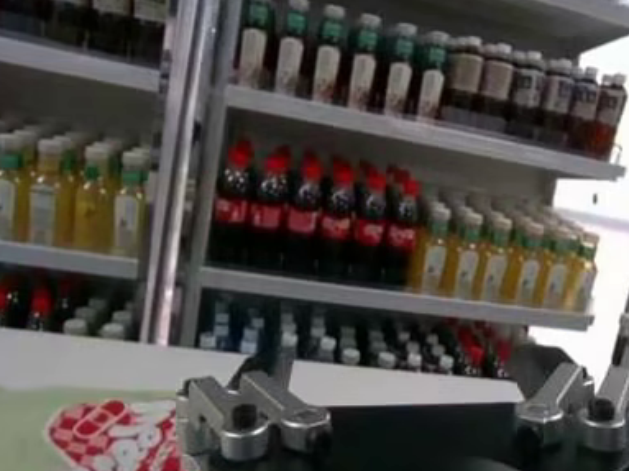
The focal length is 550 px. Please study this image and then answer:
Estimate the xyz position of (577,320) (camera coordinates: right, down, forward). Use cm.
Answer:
(60.0, 19.5, 117.2)

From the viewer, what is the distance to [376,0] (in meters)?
1.338

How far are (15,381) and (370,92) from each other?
837 mm

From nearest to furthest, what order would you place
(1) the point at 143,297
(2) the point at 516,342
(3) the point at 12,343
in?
(3) the point at 12,343
(1) the point at 143,297
(2) the point at 516,342

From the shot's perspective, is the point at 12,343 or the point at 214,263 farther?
the point at 214,263

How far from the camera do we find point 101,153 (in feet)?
3.563

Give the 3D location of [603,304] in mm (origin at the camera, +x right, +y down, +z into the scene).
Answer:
(991, 237, 1748)

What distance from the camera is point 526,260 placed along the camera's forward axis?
1.150 m

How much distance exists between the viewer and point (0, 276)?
49.37 inches

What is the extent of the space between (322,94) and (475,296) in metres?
0.540

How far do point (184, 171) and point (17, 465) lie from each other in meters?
0.662

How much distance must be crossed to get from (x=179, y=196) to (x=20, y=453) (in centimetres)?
64.5

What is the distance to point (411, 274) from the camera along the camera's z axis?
1.170 m

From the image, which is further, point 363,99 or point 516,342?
point 516,342

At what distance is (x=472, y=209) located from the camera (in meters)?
1.199

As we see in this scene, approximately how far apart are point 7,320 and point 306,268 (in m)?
0.575

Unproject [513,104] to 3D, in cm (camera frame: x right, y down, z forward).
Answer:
(43.0, -28.5, 113.2)

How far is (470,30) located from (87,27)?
90.6cm

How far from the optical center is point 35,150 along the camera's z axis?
1.119m

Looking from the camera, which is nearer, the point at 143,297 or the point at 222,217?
the point at 143,297

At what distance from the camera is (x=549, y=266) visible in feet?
3.806

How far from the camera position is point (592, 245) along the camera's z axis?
1163 millimetres

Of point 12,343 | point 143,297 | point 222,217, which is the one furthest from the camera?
point 222,217
